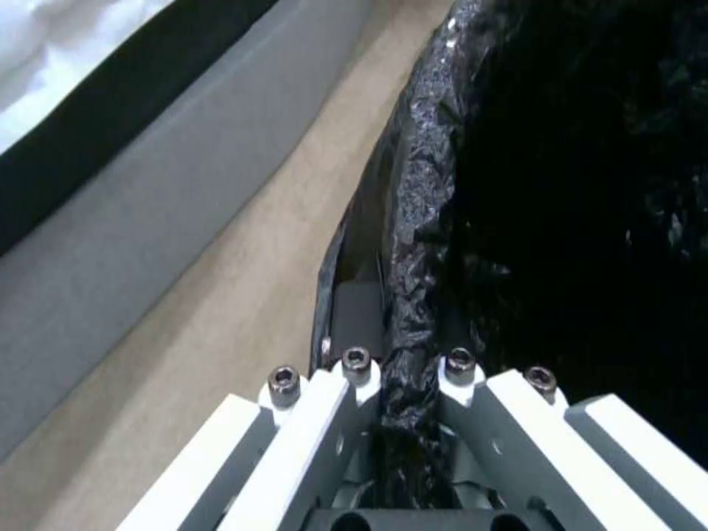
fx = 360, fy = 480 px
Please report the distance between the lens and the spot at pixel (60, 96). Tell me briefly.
32.1 cm.
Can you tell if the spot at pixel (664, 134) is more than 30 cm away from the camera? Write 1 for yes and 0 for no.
0
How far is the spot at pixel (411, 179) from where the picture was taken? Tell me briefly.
10.8 cm, roughly.
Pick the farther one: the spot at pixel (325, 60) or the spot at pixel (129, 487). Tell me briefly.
The spot at pixel (325, 60), it's more distant.
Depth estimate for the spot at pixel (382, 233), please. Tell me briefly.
Maybe 11.6 cm.
